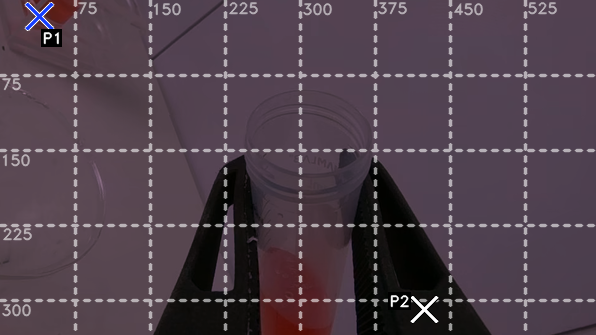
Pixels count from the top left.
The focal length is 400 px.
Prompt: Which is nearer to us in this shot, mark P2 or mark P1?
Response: mark P2

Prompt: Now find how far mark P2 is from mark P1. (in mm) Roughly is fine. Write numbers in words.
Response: three hundred twenty-seven millimetres

